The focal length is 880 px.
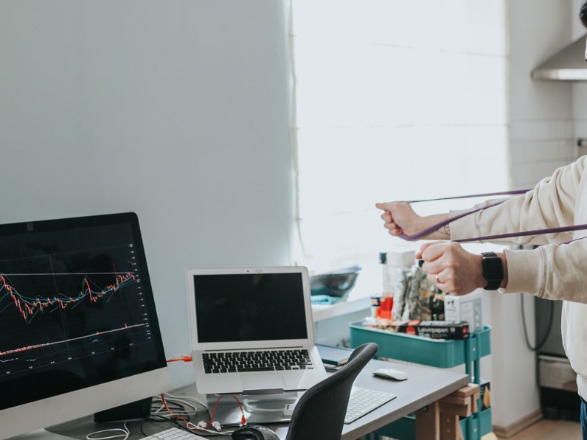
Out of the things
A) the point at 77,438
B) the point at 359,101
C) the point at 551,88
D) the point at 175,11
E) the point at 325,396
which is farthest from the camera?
the point at 551,88

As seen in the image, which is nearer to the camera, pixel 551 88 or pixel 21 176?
pixel 21 176

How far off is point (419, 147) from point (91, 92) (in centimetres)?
157

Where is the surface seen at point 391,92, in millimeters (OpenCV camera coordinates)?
(382, -495, 3400)

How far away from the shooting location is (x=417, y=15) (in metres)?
3.53

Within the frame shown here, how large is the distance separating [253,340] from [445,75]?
5.70 feet

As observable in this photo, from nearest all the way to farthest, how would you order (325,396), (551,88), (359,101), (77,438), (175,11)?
1. (325,396)
2. (77,438)
3. (175,11)
4. (359,101)
5. (551,88)

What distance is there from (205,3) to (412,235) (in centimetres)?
103

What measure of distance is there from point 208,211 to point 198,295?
389 mm

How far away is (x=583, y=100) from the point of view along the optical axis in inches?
182

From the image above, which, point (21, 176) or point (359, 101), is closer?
point (21, 176)

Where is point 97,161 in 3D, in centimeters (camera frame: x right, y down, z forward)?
(-53, -16, 240)

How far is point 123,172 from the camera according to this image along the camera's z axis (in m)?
2.47

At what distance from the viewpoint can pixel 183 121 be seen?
8.62ft

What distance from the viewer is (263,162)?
9.47 ft

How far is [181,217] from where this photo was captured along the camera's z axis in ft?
8.66

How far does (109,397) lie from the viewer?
2.12 meters

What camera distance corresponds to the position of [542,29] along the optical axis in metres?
4.40

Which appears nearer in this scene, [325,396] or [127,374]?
[325,396]

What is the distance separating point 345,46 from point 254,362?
1306mm

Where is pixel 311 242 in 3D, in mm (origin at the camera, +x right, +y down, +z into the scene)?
(63, 77, 3054)

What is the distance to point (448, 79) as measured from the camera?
12.2 feet

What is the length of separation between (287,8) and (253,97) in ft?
1.10
